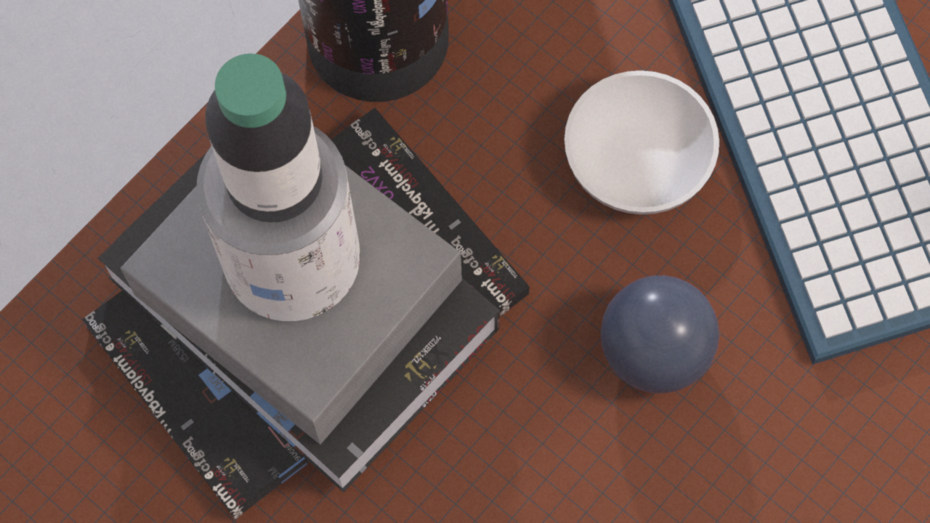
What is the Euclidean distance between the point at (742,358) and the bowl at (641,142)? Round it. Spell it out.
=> fifteen centimetres
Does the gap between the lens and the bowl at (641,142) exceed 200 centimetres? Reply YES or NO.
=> NO
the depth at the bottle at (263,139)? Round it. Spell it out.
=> eighty-six centimetres
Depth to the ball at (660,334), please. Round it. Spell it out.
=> one hundred six centimetres
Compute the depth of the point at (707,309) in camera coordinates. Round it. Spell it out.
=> one hundred eight centimetres
